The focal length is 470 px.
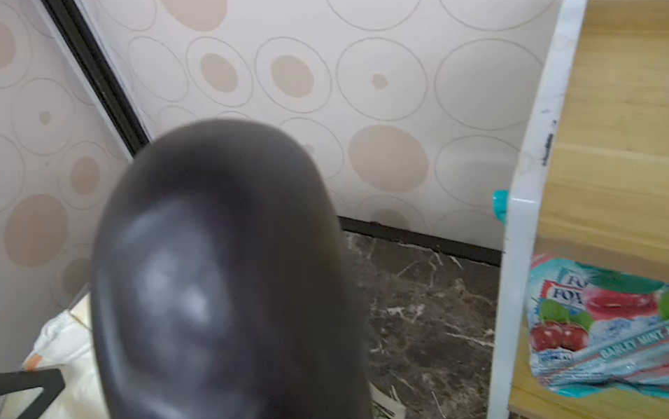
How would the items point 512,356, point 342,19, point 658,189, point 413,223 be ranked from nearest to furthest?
point 658,189 → point 512,356 → point 342,19 → point 413,223

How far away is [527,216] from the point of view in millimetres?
216

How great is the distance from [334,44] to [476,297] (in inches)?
12.72

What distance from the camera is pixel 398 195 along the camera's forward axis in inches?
26.01

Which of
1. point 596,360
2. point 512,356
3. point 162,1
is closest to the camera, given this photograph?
point 512,356

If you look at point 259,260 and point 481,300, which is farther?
point 481,300

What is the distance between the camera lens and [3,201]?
0.588m

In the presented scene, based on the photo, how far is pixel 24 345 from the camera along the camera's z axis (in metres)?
0.654

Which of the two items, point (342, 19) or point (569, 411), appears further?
point (342, 19)

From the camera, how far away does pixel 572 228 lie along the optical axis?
228mm

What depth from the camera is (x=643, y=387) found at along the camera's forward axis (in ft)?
1.095

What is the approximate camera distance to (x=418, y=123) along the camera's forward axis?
567 mm

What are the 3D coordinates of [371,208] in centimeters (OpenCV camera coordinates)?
(4.8, -0.2, 70.3)

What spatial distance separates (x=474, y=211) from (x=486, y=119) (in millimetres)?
136

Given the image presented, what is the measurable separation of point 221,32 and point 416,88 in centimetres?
24.5

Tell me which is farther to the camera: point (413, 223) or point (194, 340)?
point (413, 223)

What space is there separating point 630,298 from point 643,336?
24 mm

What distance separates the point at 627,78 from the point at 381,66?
279 millimetres

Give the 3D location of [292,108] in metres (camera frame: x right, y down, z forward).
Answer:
(-0.059, -0.125, 0.619)

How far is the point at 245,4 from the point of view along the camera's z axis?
1.733 ft

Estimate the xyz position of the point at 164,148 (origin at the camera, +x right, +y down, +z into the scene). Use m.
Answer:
(-0.028, -0.010, 0.075)

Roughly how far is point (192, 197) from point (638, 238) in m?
0.212

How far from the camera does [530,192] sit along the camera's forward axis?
21.2cm
